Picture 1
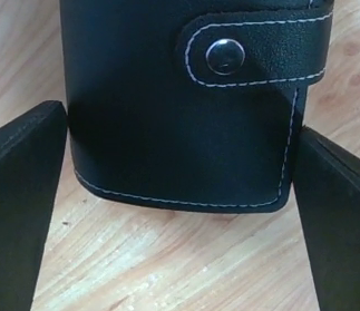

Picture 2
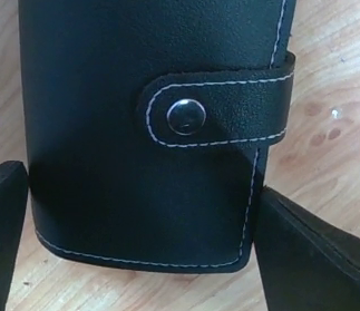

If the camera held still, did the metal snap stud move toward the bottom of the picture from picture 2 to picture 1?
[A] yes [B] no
[B]
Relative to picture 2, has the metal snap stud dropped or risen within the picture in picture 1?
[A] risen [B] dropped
[A]
